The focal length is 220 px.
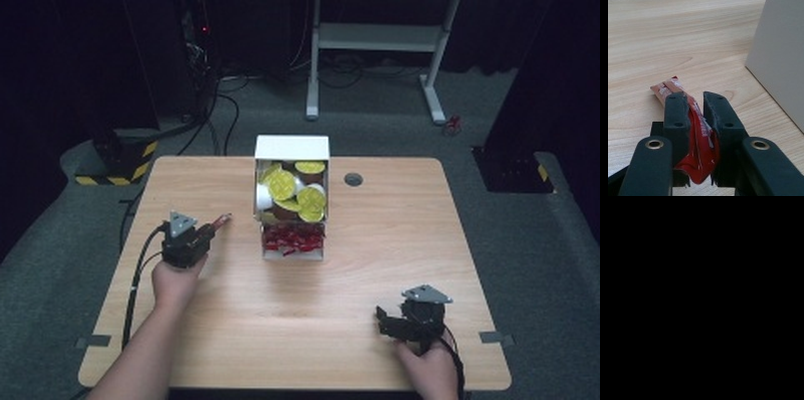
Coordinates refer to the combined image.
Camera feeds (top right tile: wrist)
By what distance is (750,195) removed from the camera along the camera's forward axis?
0.073 metres

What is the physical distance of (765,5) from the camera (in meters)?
0.201

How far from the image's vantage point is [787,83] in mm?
201

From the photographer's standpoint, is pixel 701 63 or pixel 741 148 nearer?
pixel 741 148

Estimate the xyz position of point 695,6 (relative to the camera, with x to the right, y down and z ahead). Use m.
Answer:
(-0.018, -0.139, 0.334)

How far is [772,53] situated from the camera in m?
0.208

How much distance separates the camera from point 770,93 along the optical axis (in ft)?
0.732

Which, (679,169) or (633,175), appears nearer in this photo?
(633,175)

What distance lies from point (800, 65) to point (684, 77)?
4.10 inches

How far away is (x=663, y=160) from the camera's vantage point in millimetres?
63

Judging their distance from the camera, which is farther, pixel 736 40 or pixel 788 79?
pixel 736 40

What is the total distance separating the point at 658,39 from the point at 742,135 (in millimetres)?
215

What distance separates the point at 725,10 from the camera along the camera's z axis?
335mm

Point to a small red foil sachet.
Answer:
[697,140]

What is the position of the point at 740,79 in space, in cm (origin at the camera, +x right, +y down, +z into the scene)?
(3.4, -1.9, 23.5)

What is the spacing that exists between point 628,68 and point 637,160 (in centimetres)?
18.0

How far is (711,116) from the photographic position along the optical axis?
96 mm

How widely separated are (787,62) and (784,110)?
1.72 inches
